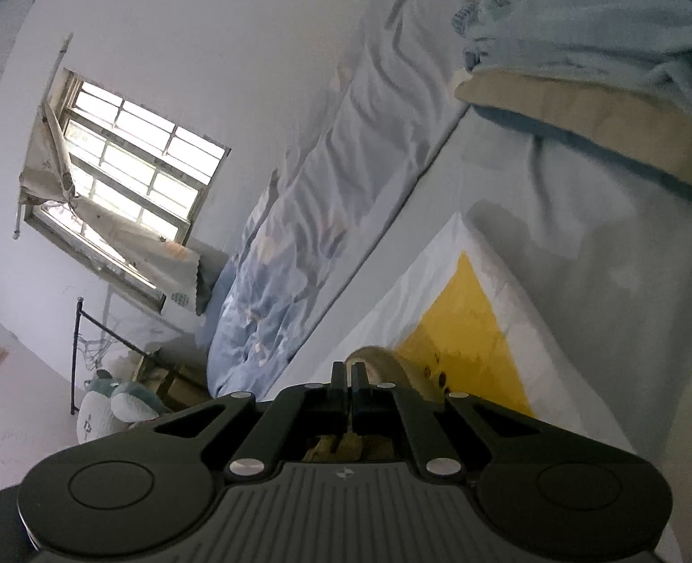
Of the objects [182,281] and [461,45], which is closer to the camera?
[461,45]

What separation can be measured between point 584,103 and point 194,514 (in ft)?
0.995

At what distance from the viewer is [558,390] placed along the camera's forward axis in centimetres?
11.8

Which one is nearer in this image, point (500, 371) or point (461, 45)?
point (500, 371)

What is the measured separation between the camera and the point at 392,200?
24.20 inches

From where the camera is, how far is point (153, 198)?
57.42 inches

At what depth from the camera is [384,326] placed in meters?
0.363

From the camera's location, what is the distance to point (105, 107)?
1294mm

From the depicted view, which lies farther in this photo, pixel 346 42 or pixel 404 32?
pixel 346 42

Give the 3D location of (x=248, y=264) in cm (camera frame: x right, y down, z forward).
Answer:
(-31.3, -5.4, 105.0)

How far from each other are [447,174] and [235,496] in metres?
0.504

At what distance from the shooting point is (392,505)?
45 mm

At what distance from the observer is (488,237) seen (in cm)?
29.8

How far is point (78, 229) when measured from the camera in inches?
59.00

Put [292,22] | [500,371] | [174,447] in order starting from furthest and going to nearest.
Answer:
[292,22] → [500,371] → [174,447]

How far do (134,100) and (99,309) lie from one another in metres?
1.201

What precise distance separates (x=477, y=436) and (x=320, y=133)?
3.557 ft

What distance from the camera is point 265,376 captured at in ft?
2.592

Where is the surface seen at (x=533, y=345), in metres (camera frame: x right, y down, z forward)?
(0.094, 0.032, 0.147)

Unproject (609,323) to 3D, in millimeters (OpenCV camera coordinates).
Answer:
(147, 22, 143)

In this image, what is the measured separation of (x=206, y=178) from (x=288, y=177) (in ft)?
1.964

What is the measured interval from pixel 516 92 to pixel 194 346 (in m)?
1.803

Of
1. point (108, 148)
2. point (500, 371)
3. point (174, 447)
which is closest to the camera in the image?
point (174, 447)
